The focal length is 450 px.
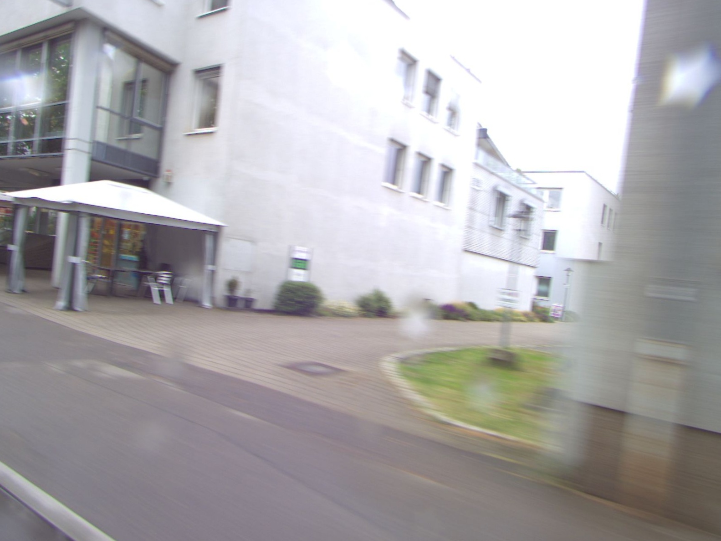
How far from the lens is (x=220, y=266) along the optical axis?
468 inches

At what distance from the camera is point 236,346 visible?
7.46 metres

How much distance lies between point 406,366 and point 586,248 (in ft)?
113

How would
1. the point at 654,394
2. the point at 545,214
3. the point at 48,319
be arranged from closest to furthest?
the point at 654,394, the point at 48,319, the point at 545,214

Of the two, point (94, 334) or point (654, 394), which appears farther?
point (94, 334)

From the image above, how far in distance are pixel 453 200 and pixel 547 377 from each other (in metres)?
13.4

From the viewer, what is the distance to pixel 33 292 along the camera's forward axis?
1018 centimetres

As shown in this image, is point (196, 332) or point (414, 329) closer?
point (196, 332)

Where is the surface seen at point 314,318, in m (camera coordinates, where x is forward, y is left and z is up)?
(12.72, 1.32, -1.33)

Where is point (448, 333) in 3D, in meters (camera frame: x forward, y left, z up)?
(14.30, -2.77, -1.92)

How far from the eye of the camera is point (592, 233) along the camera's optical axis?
126 feet

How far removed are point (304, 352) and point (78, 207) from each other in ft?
17.2

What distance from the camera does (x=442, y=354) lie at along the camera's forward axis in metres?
9.78

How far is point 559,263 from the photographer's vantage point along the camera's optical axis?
3577 centimetres

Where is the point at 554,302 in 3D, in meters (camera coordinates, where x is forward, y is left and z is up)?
(35.76, -15.05, -2.46)

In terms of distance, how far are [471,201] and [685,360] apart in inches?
781

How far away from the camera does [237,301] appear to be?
11766 mm

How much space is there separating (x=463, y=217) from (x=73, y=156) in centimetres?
1617

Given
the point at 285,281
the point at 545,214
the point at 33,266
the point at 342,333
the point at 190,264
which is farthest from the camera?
the point at 545,214

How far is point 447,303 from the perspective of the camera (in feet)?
63.6

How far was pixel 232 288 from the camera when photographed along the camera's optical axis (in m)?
11.7

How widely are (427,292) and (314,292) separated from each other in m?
8.23

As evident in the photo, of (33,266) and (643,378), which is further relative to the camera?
(33,266)
